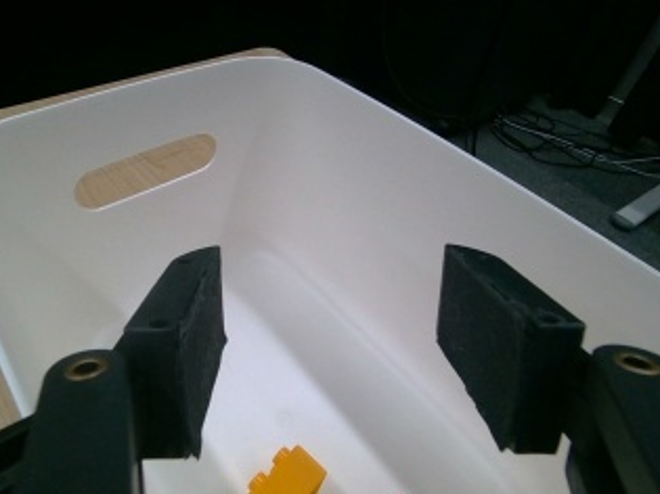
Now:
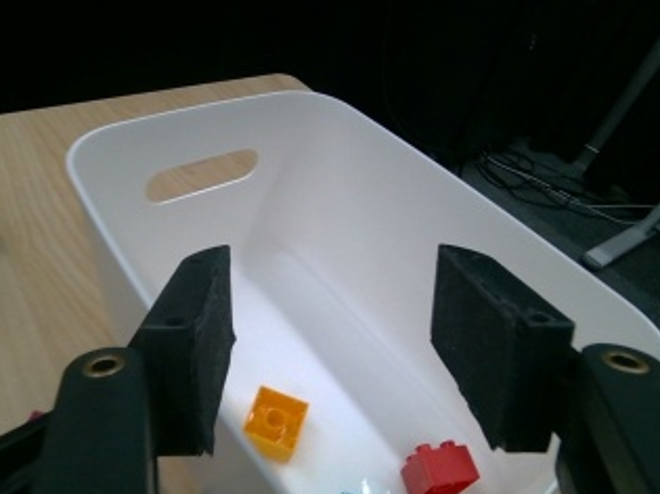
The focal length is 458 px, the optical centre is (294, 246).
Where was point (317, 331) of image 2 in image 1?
[307, 341]
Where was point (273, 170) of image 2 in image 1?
[238, 156]
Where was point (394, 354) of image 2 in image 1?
[400, 363]
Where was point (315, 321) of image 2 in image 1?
[305, 328]
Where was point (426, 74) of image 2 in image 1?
[430, 36]
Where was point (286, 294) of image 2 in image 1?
[270, 298]
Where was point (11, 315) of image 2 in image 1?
out of view
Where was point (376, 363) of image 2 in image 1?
[378, 374]
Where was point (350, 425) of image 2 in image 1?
[350, 456]
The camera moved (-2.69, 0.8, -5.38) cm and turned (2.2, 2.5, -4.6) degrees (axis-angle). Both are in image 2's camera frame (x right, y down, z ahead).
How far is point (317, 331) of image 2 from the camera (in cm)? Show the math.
Match in image 1: (307, 341)
Lens distortion: small
Without the rotation = (307, 341) rotated by (-2.2, -2.5, 4.6) degrees = (279, 359)
Parallax in x = 279 - 317 = -38 px
Pixels from centre = 279 - 294 = -15 px
Depth = (focal length × move right - pixels from centre × move ahead) / parallax = (458 × (-2.69) - (-15) × (-5.38)) / (-38) = (-1232.02 - 80.7) / (-38) = -1312.72 / (-38) = 34.5 cm
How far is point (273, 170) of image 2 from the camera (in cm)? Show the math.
Match in image 1: (238, 156)
Lens distortion: small
Without the rotation = (238, 156) rotated by (-2.2, -2.5, 4.6) degrees = (225, 169)
Parallax in x = 225 - 273 = -48 px
Pixels from centre = 225 - 294 = -69 px
Depth = (focal length × move right - pixels from centre × move ahead) / parallax = (458 × (-2.69) - (-69) × (-5.38)) / (-48) = (-1232.02 - 371.22) / (-48) = -1603.24 / (-48) = 33.4 cm
